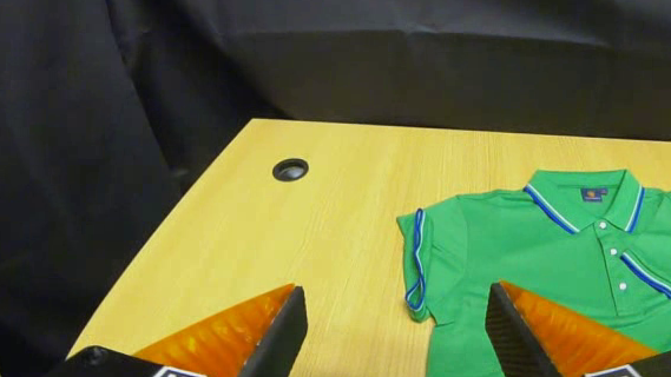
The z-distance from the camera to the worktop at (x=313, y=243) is 421 millimeters.
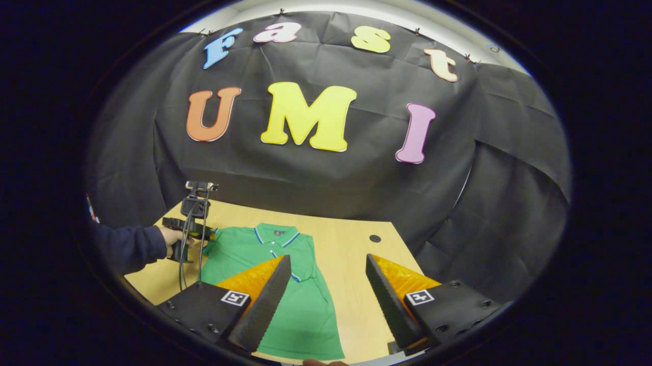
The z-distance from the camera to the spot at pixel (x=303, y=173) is 678 millimeters.
